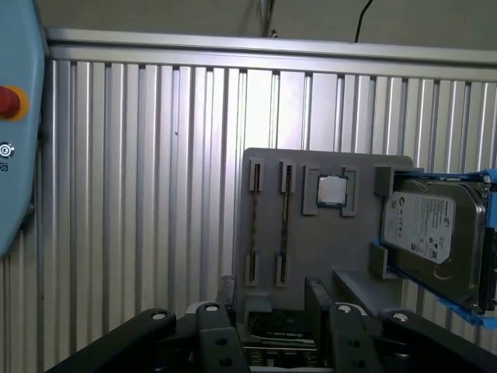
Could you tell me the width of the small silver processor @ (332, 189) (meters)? Around 0.033 meters across.
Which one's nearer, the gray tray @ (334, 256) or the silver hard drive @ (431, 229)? The closer one is the silver hard drive.
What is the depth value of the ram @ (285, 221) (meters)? It's roughly 0.364 meters from the lens.
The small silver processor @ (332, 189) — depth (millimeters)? It's 356 millimeters away.
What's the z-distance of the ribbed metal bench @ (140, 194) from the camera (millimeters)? 369 millimeters from the camera.
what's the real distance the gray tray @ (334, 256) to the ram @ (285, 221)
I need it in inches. Roughly 3.0 inches in a straight line.
